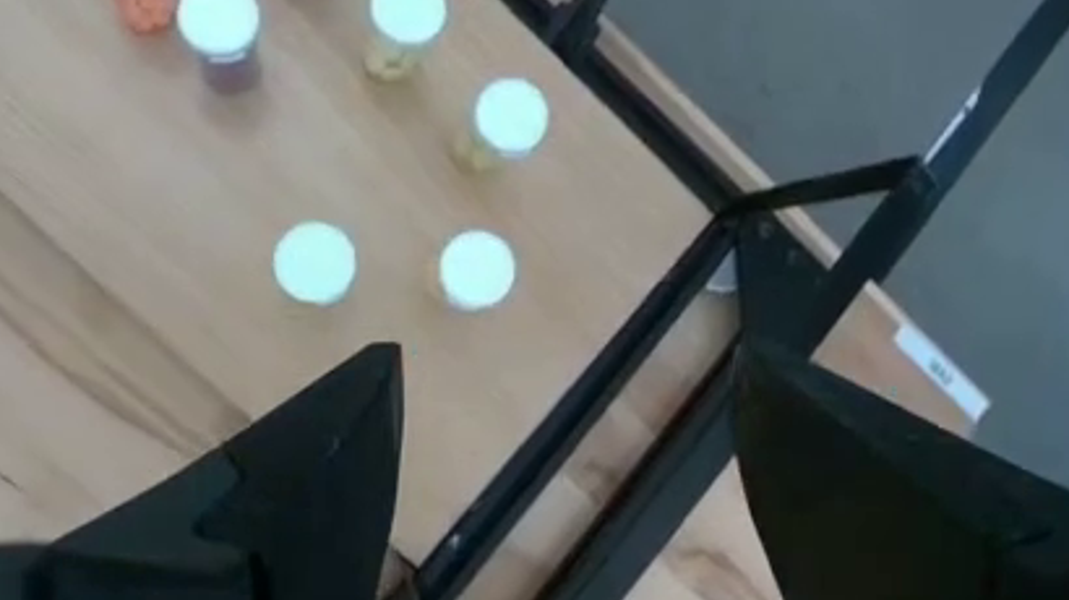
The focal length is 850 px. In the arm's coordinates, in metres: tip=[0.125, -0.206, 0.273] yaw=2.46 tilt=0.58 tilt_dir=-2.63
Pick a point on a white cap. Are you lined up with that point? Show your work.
White cap: at (314, 264)
Going straight down, the gripper lands at: (379, 380)
Error right in the image: about -0.028 m
Error up in the image: about 0.036 m
Image right, in the arm's axes = (cos(yaw), sin(yaw)) = (cos(2.46), sin(2.46)) = (-0.777, 0.630)
Image up, in the arm's axes = (-sin(yaw), cos(yaw)) = (-0.630, -0.777)
Move = error right * image right + error up * image up = -0.028 * (-0.777, 0.630) + 0.036 * (-0.630, -0.777) = (-0.001, -0.046) m
Goal = tip + move = (0.125, -0.206) + (-0.001, -0.046) = (0.124, -0.252) m
Distance to move = sqrt((-0.001)^2 + (-0.046)^2) = 0.046 m
Lined up (within 0.02 m)? 0.046 >= 0.02, so no
